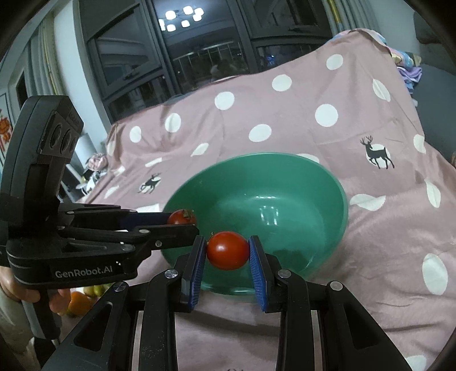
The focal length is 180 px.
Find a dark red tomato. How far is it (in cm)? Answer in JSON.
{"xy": [228, 250], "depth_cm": 10.6}
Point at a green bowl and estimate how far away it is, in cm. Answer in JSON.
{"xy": [284, 199], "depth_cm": 26.0}
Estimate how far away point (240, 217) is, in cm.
26.9
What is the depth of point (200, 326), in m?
0.12
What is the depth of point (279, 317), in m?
0.14
